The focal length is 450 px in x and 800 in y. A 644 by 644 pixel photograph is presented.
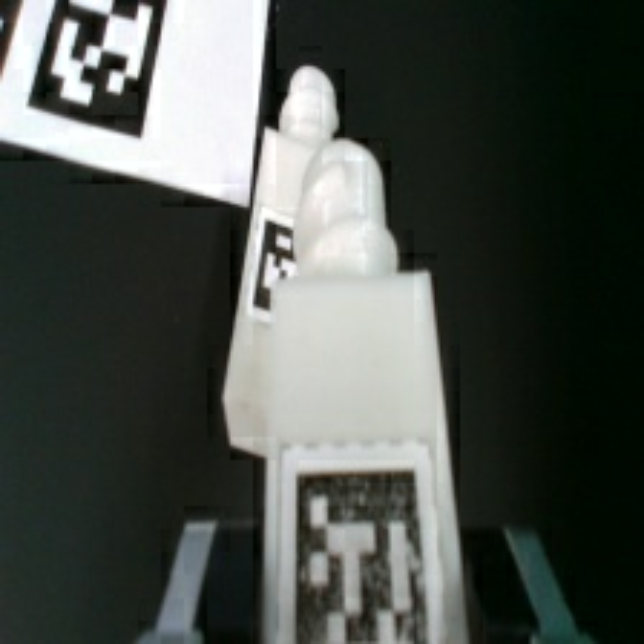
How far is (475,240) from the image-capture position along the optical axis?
206 millimetres

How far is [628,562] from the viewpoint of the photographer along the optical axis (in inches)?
7.03

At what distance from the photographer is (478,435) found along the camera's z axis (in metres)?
0.183

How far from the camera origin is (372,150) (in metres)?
0.211

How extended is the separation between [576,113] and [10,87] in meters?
0.266

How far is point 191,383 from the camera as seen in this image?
0.175 m

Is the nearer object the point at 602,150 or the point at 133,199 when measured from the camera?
the point at 133,199

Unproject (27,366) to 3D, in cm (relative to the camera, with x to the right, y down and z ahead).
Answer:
(-11.1, 1.0, 16.9)

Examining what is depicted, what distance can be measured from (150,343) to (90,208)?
44 millimetres

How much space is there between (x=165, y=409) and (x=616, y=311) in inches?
7.70

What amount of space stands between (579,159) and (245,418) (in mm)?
178

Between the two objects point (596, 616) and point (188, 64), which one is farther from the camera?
point (188, 64)

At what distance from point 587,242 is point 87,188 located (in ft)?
0.729

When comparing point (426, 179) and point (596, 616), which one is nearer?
point (596, 616)

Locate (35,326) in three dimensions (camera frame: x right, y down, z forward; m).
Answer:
(-0.110, 0.002, 0.173)

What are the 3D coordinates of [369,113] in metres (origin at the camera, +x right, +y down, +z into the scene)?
(0.020, -0.054, 0.216)

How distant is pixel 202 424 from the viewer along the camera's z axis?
172 millimetres

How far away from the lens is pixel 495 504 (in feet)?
0.582

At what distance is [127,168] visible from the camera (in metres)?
0.194

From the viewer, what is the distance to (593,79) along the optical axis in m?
0.238

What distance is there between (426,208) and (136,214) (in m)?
0.126
